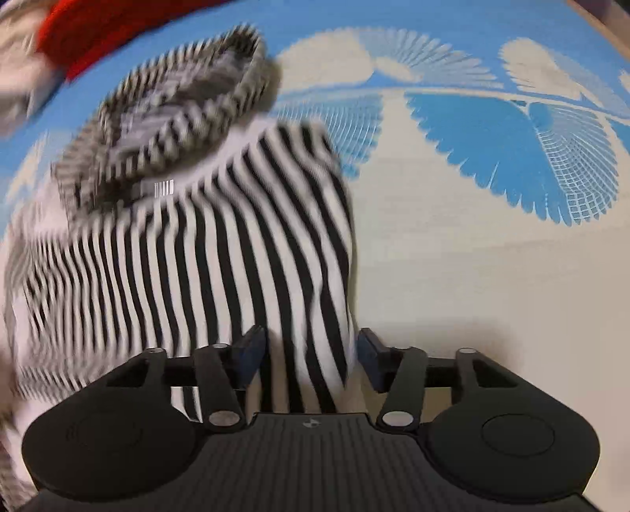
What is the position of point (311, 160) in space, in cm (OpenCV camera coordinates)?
(-0.1, -7.7, 20.7)

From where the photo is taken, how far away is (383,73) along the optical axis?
252 mm

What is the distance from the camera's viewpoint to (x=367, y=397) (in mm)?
158

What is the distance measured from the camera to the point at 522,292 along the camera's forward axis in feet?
0.535

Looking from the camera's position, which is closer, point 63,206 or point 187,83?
point 187,83

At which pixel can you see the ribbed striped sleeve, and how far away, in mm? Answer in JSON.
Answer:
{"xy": [244, 252], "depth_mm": 200}

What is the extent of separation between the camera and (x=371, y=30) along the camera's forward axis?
0.949 ft

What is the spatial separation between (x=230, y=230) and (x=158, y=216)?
7.8 centimetres

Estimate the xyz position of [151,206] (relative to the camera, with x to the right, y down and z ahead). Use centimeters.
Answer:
(-14.4, -5.3, 23.3)

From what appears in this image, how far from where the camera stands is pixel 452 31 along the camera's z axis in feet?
0.899

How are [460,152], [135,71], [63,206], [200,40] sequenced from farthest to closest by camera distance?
[200,40], [135,71], [63,206], [460,152]

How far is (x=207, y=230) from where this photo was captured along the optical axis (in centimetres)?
21.2

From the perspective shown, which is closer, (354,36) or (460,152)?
(460,152)

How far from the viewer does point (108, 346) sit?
19.3cm

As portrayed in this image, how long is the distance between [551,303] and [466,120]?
17.2 centimetres

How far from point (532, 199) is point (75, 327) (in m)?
0.412

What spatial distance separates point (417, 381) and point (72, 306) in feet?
0.969

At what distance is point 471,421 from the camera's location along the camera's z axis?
51 mm
